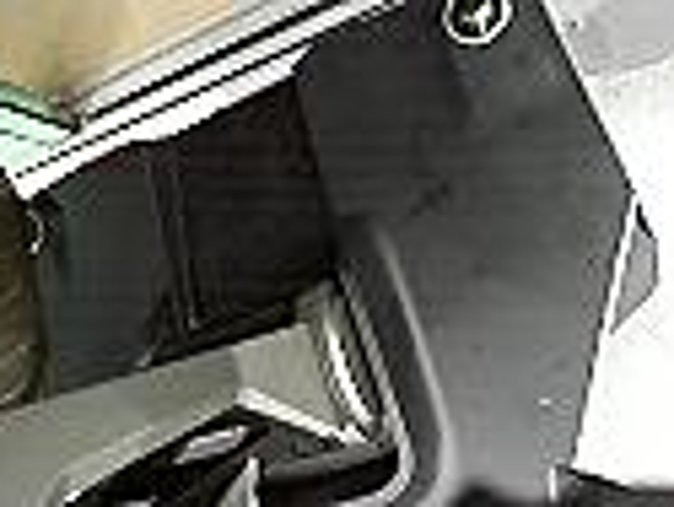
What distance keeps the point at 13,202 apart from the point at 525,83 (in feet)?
1.387

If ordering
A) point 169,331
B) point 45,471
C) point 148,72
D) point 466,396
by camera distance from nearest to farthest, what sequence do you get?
point 45,471, point 466,396, point 169,331, point 148,72

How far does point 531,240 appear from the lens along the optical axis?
40.1cm

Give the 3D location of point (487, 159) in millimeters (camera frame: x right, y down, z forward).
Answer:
(130, -81, 419)

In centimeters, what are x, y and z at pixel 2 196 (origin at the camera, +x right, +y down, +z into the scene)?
(-24.6, -4.2, 36.0)

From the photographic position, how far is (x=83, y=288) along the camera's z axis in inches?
21.73

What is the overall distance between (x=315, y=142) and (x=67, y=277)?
0.331 metres

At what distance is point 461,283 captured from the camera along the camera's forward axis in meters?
0.411

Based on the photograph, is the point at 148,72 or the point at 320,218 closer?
the point at 320,218

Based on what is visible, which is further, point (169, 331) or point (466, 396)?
point (169, 331)

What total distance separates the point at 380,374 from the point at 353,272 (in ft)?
0.302

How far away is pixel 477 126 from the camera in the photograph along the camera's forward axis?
425mm

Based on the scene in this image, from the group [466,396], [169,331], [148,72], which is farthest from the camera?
[148,72]

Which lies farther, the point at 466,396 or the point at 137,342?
the point at 137,342

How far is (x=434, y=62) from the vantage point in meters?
0.444

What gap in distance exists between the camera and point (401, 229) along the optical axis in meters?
0.433

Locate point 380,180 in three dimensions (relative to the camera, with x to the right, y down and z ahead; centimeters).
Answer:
(3.9, -6.6, 44.5)

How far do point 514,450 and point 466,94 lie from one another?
300 mm

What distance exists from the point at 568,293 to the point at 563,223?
5.7 centimetres

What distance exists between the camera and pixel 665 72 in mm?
606

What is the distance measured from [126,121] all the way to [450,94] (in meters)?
0.656

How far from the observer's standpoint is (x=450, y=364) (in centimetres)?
40.2

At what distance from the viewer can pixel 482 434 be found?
0.388 meters
